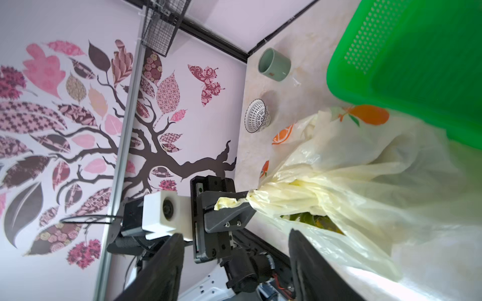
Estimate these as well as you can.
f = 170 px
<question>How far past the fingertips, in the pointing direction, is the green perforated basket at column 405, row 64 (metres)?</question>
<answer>approximately 0.286 metres</answer>
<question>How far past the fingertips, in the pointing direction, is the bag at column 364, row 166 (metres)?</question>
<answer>approximately 0.064 metres</answer>
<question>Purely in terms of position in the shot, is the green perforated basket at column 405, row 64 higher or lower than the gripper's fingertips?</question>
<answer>higher</answer>
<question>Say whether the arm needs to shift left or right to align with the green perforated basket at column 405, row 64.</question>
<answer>right</answer>
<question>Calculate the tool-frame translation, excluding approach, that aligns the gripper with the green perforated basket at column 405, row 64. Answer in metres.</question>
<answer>0.318 metres to the right / 0.072 metres up</answer>
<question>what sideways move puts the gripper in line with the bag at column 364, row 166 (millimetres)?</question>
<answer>113 millimetres to the right</answer>
